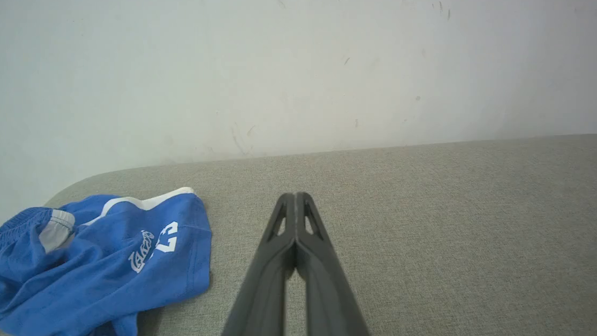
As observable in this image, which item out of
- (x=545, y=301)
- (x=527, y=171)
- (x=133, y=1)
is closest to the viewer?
(x=545, y=301)

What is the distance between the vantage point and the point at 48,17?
0.408 m

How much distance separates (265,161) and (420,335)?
32.3 centimetres

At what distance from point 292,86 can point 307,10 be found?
136 mm

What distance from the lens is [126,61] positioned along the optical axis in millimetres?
465

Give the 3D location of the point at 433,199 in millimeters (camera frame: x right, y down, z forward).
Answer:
(163, 38, 314)

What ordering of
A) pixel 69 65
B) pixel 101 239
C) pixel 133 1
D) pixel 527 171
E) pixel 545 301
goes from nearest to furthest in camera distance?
pixel 545 301, pixel 101 239, pixel 527 171, pixel 133 1, pixel 69 65

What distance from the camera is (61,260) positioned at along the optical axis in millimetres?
238

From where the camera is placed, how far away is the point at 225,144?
23.30 inches

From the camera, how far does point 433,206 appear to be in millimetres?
305

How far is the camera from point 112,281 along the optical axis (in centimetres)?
22.2

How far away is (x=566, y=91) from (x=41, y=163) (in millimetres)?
1205

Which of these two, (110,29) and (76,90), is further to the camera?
(76,90)

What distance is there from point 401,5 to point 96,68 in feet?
1.812

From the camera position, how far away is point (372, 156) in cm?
41.7

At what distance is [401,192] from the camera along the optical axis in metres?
0.331

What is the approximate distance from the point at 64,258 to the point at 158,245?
0.081 metres

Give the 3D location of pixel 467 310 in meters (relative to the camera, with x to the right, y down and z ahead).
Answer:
(0.137, 0.116, 0.209)

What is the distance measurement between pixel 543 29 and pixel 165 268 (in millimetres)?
721

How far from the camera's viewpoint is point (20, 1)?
0.389 m

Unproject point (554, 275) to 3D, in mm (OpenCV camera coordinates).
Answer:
(230, 97, 222)

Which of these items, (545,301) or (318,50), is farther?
(318,50)

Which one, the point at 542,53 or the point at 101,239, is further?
the point at 542,53
